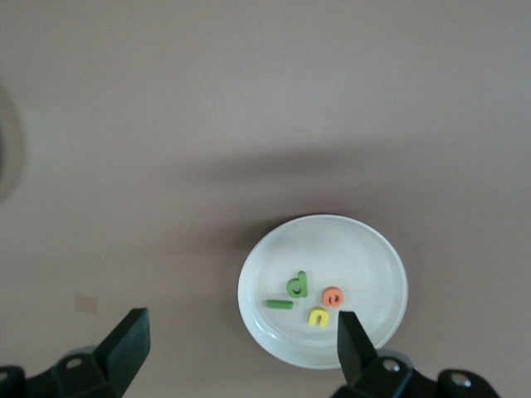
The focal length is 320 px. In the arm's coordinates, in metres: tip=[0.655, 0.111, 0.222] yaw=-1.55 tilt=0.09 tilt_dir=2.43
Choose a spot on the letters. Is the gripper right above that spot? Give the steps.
Letters: at (302, 284)
Spot straight below the gripper: (268, 215)
Gap right in the picture ~ 0.041 m
Gap up in the picture ~ -0.085 m
Picture right, in the arm's axes = (cos(yaw), sin(yaw)) = (cos(-1.55), sin(-1.55)) = (0.021, -1.000)
Picture up, in the arm's axes = (-sin(yaw), cos(yaw)) = (1.000, 0.021)
Move = gap right * picture right + gap up * picture up = 0.041 * (0.021, -1.000) + (-0.085) * (1.000, 0.021) = (-0.084, -0.043) m
New position = tip + move = (0.655, 0.111) + (-0.084, -0.043) = (0.571, 0.068) m
Length of the move = sqrt((-0.084)**2 + (-0.043)**2) = 0.094 m
Lined up (within 0.02 m)? 0.094 >= 0.02, so no
